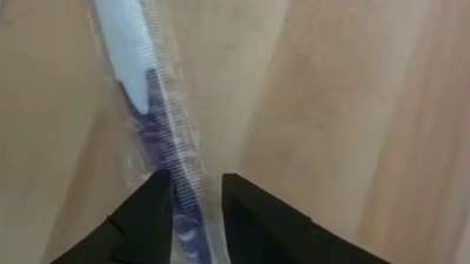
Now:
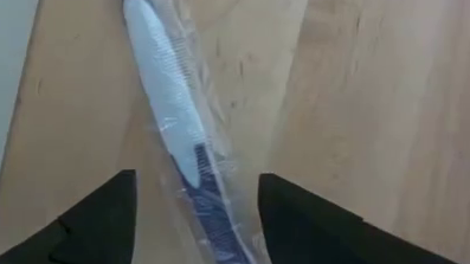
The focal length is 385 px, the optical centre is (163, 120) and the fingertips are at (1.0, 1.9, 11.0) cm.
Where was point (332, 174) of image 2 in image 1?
[317, 125]
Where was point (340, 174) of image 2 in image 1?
[325, 125]
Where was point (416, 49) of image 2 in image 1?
[408, 6]
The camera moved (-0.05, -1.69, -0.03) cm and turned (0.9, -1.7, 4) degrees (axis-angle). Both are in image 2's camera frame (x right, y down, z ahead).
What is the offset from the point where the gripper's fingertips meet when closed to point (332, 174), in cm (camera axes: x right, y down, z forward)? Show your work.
Same point in image 1: (317, 125)
Lens distortion: small
With the camera's turn undone = (317, 125) rotated by (-0.9, 1.7, -4) degrees = (331, 120)
Disparity in y = 120 − 174 = -54 px
Pixels from centre = 120 − 120 = 0 px
Depth = (focal length × move down − pixels from centre × move ahead) ÷ disparity = (385 × (-1.69) − 0 × (-0.03)) ÷ (-54) = (-650.65 − 0) ÷ (-54) = -650.65 ÷ (-54) = 12.0 cm
Right of the camera = (x − centre x) × depth ÷ focal length = (332 − 163) × 12.0 ÷ 385 = 5.3 cm
Down from the camera = (y − centre y) × depth ÷ focal length = (174 − 120) × 12.0 ÷ 385 = 1.7 cm
From the fingertips = (right, down, depth) − fingertips = (5.3, 1.7, 12.0) − (1.0, 1.9, 11.0) = (4.3, -0.2, 1.0) cm
Between the fingers? maybe
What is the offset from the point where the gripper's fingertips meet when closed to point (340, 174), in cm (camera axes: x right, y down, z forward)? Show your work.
Same point in image 1: (325, 125)
Lens distortion: small
With the camera's turn undone = (325, 125) rotated by (-0.9, 1.7, -4) degrees = (339, 119)
Disparity in y = 119 − 174 = -55 px
Pixels from centre = 119 − 120 = -1 px
Depth = (focal length × move down − pixels from centre × move ahead) ÷ disparity = (385 × (-1.69) − (-1) × (-0.03)) ÷ (-55) = (-650.65 − 0.03) ÷ (-55) = -650.68 ÷ (-55) = 11.8 cm
Right of the camera = (x − centre x) × depth ÷ focal length = (340 − 163) × 11.8 ÷ 385 = 5.4 cm
Down from the camera = (y − centre y) × depth ÷ focal length = (174 − 120) × 11.8 ÷ 385 = 1.7 cm
From the fingertips = (right, down, depth) − fingertips = (5.4, 1.7, 11.8) − (1.0, 1.9, 11.0) = (4.4, -0.2, 0.8) cm
Between the fingers? maybe
